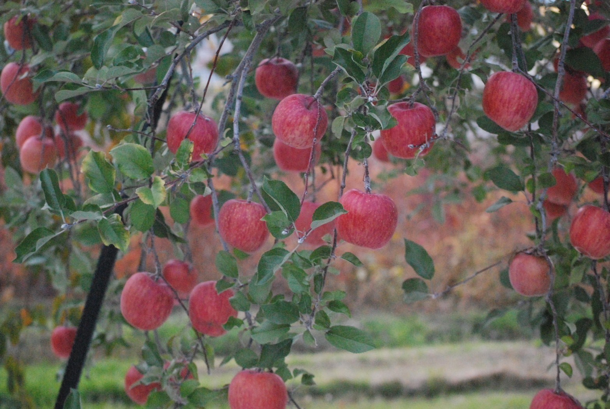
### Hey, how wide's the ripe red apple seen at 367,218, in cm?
8.5 cm

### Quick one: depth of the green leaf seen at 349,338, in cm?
112.9 cm

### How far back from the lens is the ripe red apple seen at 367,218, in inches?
45.1 in

